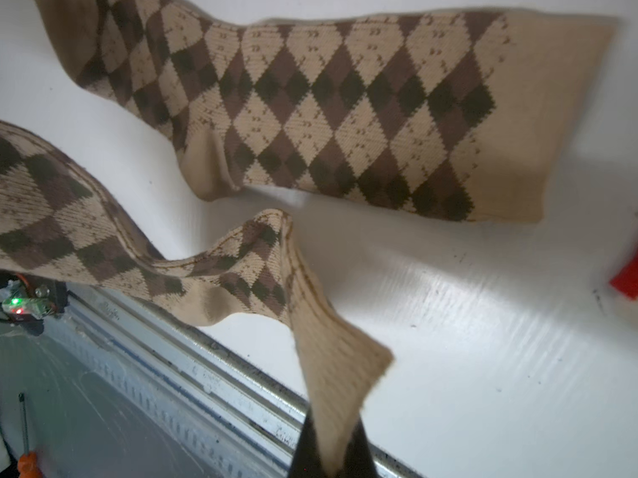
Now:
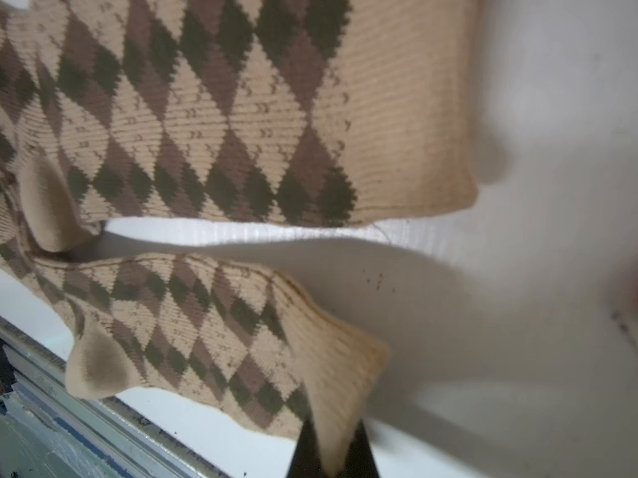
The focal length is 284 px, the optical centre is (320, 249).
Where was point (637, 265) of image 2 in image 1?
[611, 265]
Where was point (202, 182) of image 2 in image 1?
[356, 176]
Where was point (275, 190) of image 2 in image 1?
[412, 191]
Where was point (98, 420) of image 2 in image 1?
[163, 343]
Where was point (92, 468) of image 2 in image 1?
[141, 385]
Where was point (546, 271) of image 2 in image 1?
[564, 262]
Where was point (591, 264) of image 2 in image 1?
[588, 262]
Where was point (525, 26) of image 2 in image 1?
[581, 137]
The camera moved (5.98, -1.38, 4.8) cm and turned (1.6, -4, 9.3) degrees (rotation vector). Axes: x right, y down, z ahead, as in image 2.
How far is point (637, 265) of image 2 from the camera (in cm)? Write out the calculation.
Same point in image 1: (611, 265)
Lens distortion: small
Without the rotation = (611, 265) rotated by (-1.6, 4, -9.3) degrees = (654, 222)
Parallax in y = 222 - 265 = -43 px
Pixels from centre = 222 - 249 = -27 px
Depth = (focal length * move down - pixels from centre * move ahead) / parallax = (284 * (-1.38) - (-27) * 4.8) / (-43) = (-391.92 - (-129.6)) / (-43) = -262.32 / (-43) = 6.1 cm
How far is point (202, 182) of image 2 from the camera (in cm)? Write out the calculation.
Same point in image 1: (356, 176)
Lens distortion: small
Without the rotation = (356, 176) rotated by (-1.6, 4, -9.3) degrees = (364, 177)
Parallax in x = 364 - 202 = 162 px
Pixels from centre = 364 - 320 = 44 px
Depth = (focal length * move right - pixels from centre * move ahead) / parallax = (284 * 5.98 - 44 * 4.8) / 162 = (1698.32 - 211.2) / 162 = 1487.12 / 162 = 9.2 cm
